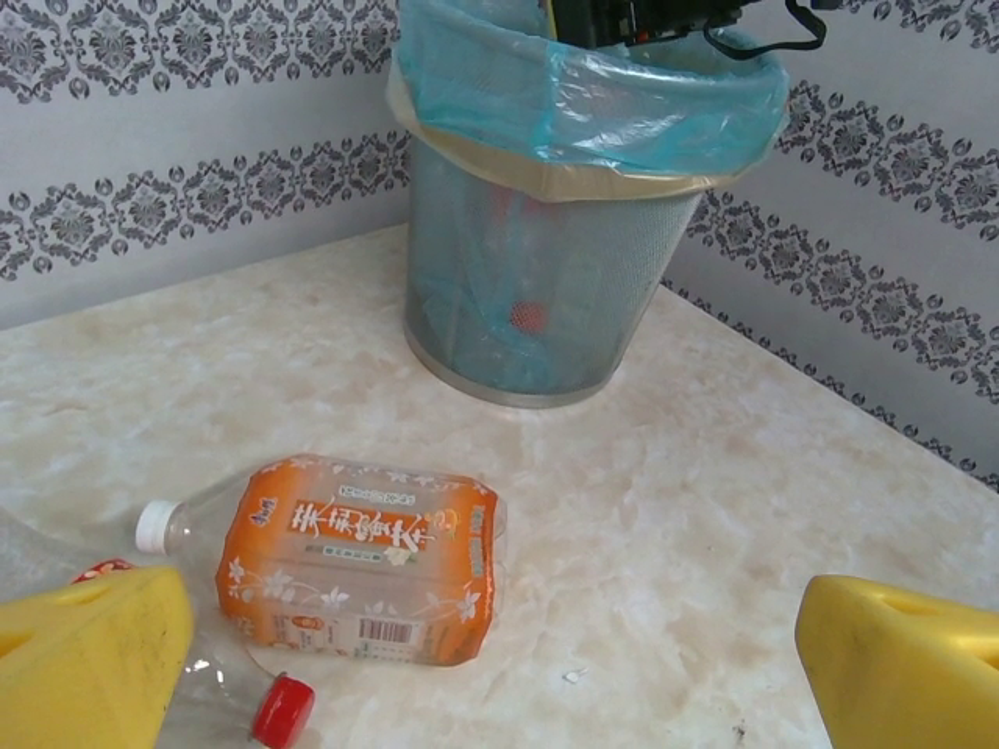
If this photo were printed on thin paper, held up to a light and viewed from the back, on which side would the red cap located at 283,717 be: right or left? Answer: right
If this image is rotated 90 degrees clockwise, would the red cap located at 283,717 end up above or below the gripper? Answer: above
